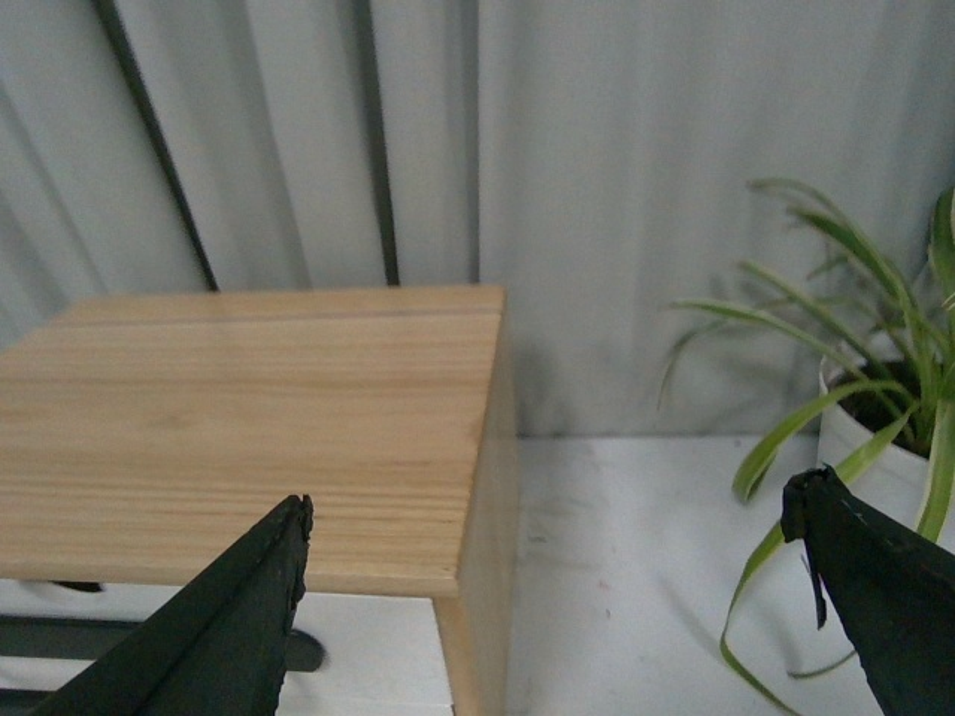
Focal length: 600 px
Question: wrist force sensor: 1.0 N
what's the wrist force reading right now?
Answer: 1.0 N

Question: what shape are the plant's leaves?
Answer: they're long, thin and curved, tapering toward the tips.

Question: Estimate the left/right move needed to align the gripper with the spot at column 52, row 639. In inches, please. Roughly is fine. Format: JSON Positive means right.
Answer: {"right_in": -8}

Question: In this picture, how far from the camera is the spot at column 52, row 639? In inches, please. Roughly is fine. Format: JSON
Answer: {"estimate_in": 10}

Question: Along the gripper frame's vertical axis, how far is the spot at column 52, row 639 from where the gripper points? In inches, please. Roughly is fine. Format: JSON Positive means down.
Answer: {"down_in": 7}

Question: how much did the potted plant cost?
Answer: can't tell from the photo

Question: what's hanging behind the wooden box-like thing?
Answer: a pale grey curtain

